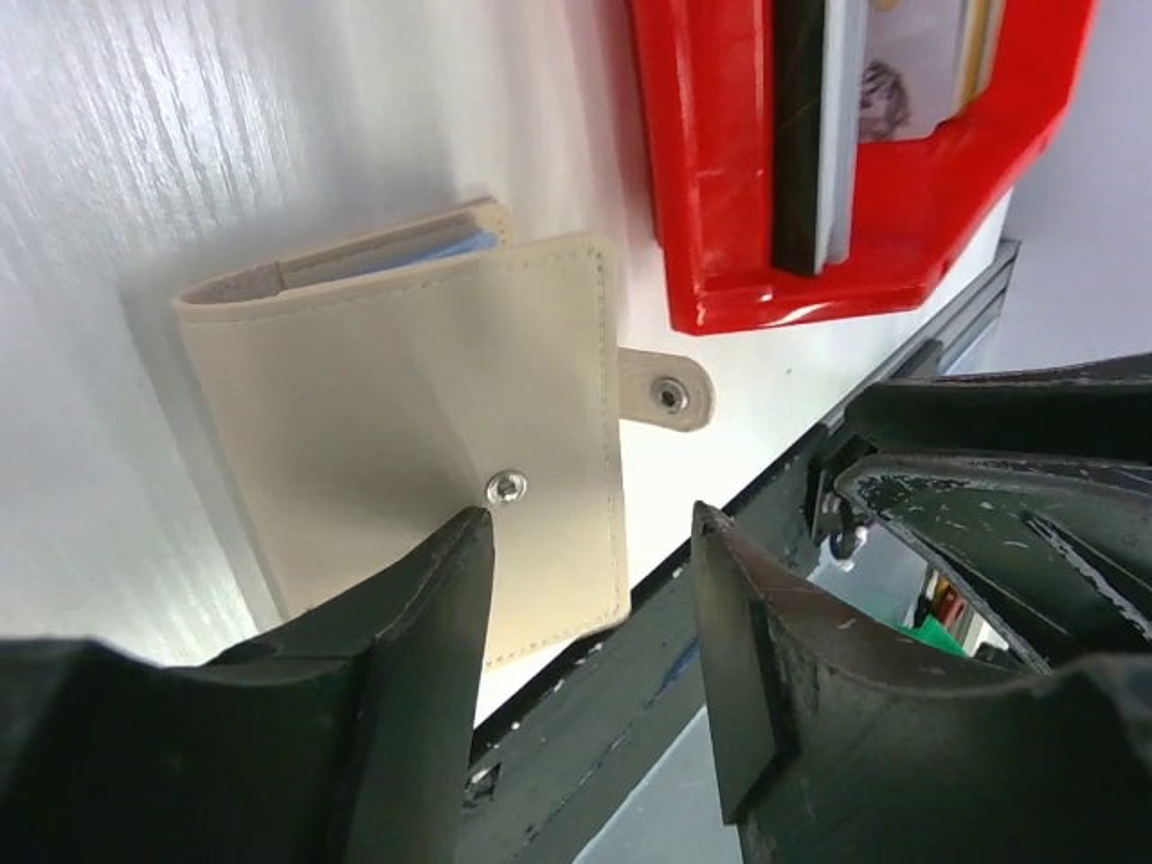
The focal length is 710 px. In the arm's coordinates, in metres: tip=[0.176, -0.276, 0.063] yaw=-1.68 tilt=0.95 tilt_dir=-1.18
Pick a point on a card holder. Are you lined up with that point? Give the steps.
Card holder: at (386, 391)
Where the gripper would land if lowered straight down: (554, 507)
Offset right in the image ≈ -0.029 m
Offset up in the image ≈ 0.034 m
Image right, in the arm's axes = (cos(yaw), sin(yaw)) = (cos(-1.68), sin(-1.68)) = (-0.109, -0.994)
Image up, in the arm's axes = (-sin(yaw), cos(yaw)) = (0.994, -0.109)
Move = offset right · image right + offset up · image up = -0.029 · (-0.109, -0.994) + 0.034 · (0.994, -0.109) = (0.037, 0.025) m
Goal = tip + move = (0.176, -0.276) + (0.037, 0.025) = (0.213, -0.251) m
Distance to move = √(0.037² + 0.025²) = 0.045 m
Lined up (within 0.02 m)? 0.045 ≥ 0.02, so no
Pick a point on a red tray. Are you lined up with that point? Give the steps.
Red tray: at (926, 193)
Where the gripper would land if lowered straight down: (554, 507)
Offset right in the image ≈ 0.148 m
Offset up in the image ≈ 0.051 m
Image right, in the arm's axes = (cos(yaw), sin(yaw)) = (cos(-1.68), sin(-1.68)) = (-0.109, -0.994)
Image up, in the arm's axes = (-sin(yaw), cos(yaw)) = (0.994, -0.109)
Move = offset right · image right + offset up · image up = 0.148 · (-0.109, -0.994) + 0.051 · (0.994, -0.109) = (0.035, -0.153) m
Goal = tip + move = (0.176, -0.276) + (0.035, -0.153) = (0.211, -0.429) m
Distance to move = √(0.035² + (-0.153)²) = 0.157 m
Lined up (within 0.02 m)? 0.157 ≥ 0.02, so no
